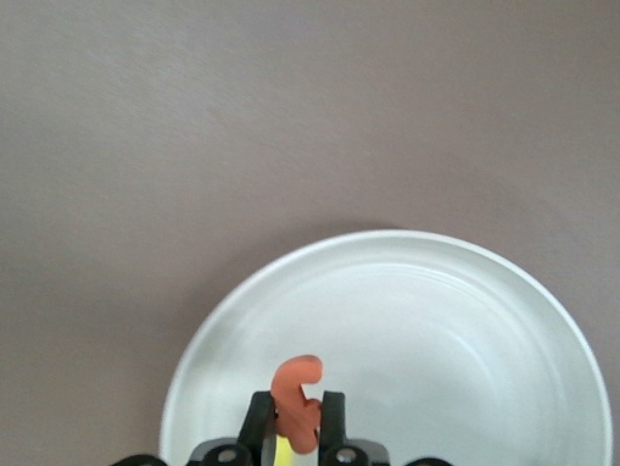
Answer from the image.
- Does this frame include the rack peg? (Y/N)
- N.
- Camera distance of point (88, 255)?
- ~224mm.
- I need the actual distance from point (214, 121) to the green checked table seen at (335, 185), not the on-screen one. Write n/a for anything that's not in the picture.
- n/a
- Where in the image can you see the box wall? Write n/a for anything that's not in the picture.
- n/a
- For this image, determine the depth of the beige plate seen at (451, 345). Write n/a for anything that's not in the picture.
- ~213mm.
